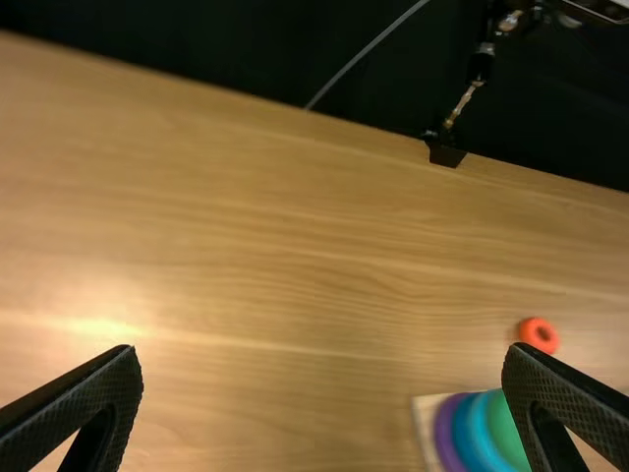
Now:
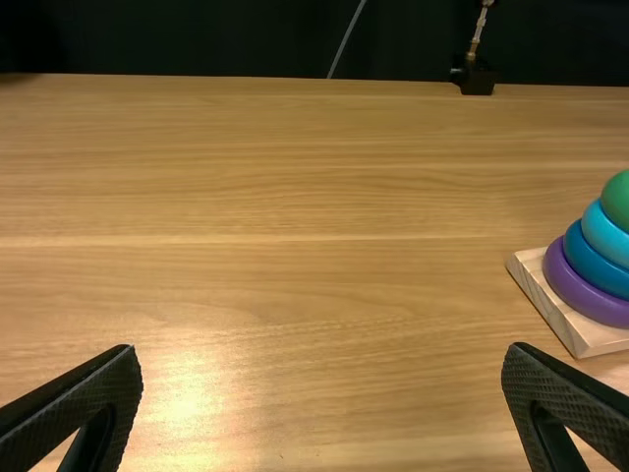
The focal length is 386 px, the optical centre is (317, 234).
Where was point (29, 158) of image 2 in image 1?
out of view
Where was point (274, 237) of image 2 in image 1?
[211, 337]
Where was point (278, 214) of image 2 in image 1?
[219, 307]
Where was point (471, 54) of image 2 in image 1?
[449, 122]
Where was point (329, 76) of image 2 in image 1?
[310, 105]
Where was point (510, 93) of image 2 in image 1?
[472, 170]
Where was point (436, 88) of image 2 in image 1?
[408, 148]
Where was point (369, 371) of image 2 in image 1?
out of view
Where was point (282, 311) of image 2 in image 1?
[203, 432]
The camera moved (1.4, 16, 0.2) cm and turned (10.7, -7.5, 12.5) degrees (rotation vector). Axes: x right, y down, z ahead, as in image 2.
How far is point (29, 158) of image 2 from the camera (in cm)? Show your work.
In image 1: out of view, so can't triangulate
Depth by eye ≈ 38.2 cm
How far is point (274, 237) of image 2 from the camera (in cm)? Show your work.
In image 1: (211, 337)
Lens distortion: small
Corrected for the turn = (211, 337) rotated by (-10.7, 7.5, -12.5) degrees = (292, 432)
Shift in y = 432 - 237 = 195 px
Pixels from centre = 432 - 234 = 198 px
Depth = (focal length × move down - pixels from centre × move ahead) / shift = (386 × 16 - 198 × 0.2) / 195 = (6176 - 39.6) / 195 = 6136.4 / 195 = 31.5 cm
